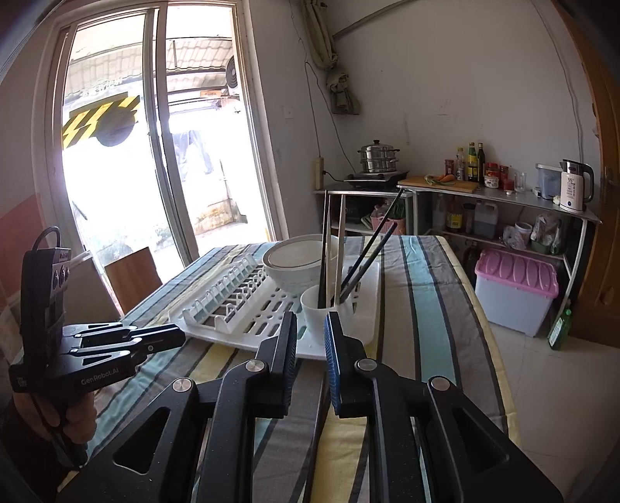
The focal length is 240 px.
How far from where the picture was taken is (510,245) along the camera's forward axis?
3.406ft

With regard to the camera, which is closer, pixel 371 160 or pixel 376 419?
pixel 376 419

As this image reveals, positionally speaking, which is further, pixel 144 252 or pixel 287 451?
pixel 144 252

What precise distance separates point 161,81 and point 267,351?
60.52 inches

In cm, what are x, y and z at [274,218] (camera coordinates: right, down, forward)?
(-23.2, -28.5, 163.8)

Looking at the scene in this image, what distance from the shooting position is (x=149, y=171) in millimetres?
1054

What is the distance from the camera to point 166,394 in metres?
0.06

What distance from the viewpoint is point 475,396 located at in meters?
0.19

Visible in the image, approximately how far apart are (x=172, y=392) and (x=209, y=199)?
3268mm

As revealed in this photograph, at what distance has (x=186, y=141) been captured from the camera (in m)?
2.49

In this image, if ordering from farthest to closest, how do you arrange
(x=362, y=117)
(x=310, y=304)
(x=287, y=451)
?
(x=362, y=117) → (x=310, y=304) → (x=287, y=451)

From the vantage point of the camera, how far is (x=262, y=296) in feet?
1.51

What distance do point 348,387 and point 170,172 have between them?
138.6cm

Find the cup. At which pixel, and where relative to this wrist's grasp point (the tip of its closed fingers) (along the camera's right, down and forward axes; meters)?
(312, 320), offset (0.005, 0.042, 0.171)

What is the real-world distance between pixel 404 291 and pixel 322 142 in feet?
5.00

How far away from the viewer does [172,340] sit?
18.3cm

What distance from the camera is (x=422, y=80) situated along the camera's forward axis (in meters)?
1.16

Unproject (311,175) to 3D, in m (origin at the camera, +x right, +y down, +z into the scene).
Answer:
(0.022, -0.601, 1.632)

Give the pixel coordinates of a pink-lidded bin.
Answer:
(515, 291)
